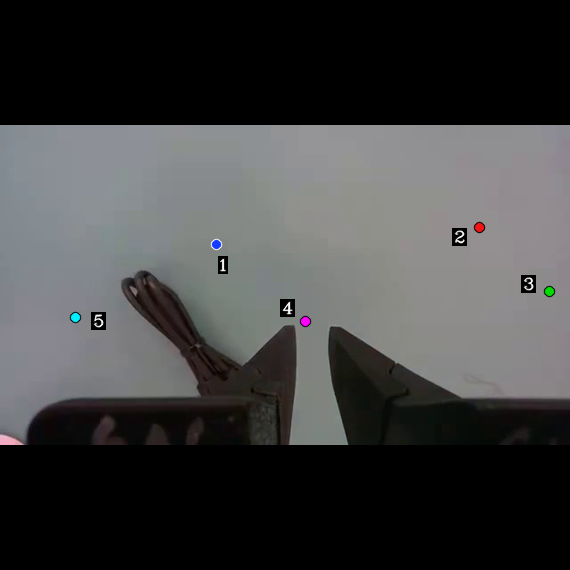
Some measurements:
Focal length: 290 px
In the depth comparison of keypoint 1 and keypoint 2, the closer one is keypoint 1.
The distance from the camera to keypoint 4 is 19.4 centimeters.
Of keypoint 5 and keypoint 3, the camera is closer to keypoint 5.
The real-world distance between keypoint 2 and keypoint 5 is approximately 27.2 centimeters.
